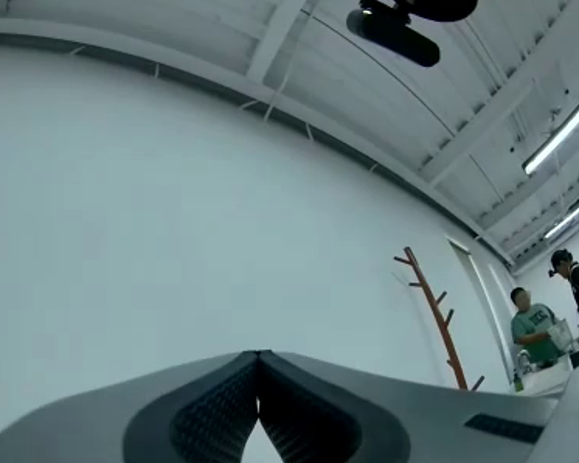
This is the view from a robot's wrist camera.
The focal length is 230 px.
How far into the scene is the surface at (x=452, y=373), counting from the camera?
0.97m
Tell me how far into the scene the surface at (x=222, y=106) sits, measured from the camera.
1.39m
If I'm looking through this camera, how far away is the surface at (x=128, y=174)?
0.67m
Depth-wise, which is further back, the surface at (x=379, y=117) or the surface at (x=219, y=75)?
the surface at (x=379, y=117)
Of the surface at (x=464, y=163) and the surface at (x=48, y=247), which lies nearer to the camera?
the surface at (x=48, y=247)
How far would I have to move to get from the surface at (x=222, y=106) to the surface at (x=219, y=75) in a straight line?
0.20m
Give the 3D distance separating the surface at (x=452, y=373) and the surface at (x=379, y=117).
1.89m
